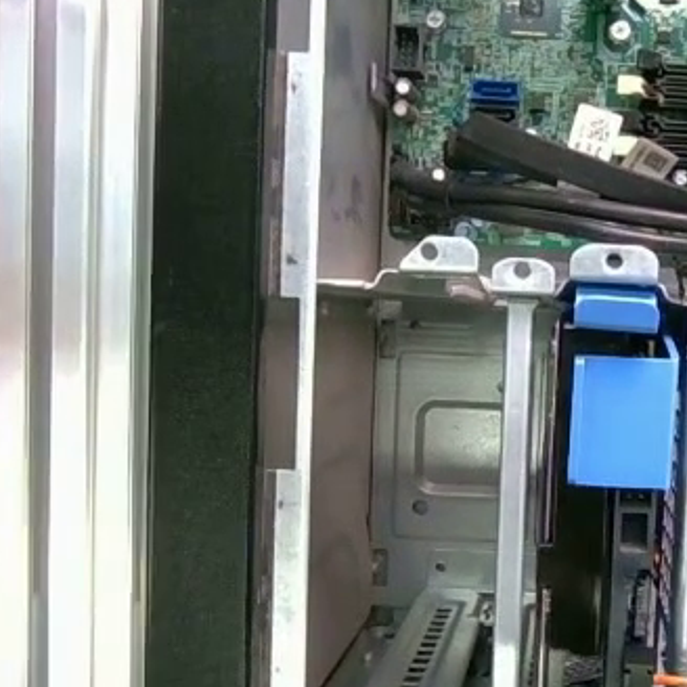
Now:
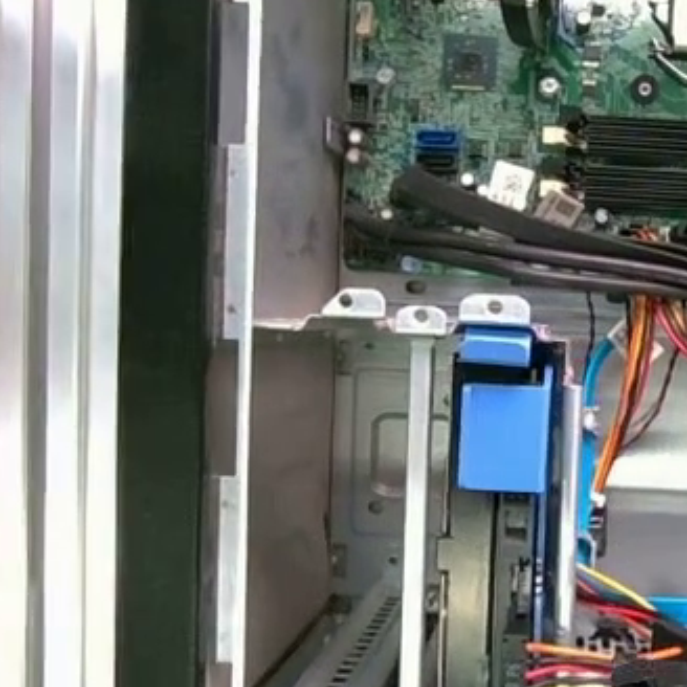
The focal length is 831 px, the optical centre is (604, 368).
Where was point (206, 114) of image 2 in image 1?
[263, 8]
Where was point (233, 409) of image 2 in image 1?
[292, 385]
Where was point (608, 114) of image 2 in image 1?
[686, 63]
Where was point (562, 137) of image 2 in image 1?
[639, 87]
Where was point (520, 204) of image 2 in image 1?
[606, 154]
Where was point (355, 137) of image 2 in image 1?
[402, 87]
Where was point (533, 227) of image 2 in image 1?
[621, 180]
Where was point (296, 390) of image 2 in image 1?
[339, 373]
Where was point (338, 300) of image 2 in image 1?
[418, 252]
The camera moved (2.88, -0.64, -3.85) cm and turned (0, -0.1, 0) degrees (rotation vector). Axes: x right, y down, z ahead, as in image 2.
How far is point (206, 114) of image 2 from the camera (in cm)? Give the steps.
In image 1: (263, 8)
Lens distortion: small
With the camera's turn undone = (263, 8) rotated by (0, 0.1, 0) degrees = (265, 8)
Shift in y = 8 − 114 = -106 px
Pixels from centre = 8 − 368 = -360 px
Depth = (focal length × move down − pixels from centre × move ahead) ÷ shift = (831 × (-0.64) − (-360) × (-3.85)) ÷ (-106) = (-531.84 − 1386) ÷ (-106) = -1917.84 ÷ (-106) = 18.1 cm
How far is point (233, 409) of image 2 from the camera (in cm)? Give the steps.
In image 1: (292, 385)
Lens distortion: small
With the camera's turn undone = (292, 385) rotated by (0, 0.1, 0) degrees = (294, 385)
Shift in x = 294 − 233 = 61 px
Pixels from centre = 294 − 604 = -310 px
Depth = (focal length × move right − pixels from centre × move ahead) ÷ shift = (831 × 2.88 − (-310) × (-3.85)) ÷ 61 = (2393.28 − 1193.5) ÷ 61 = 1199.78 ÷ 61 = 19.7 cm
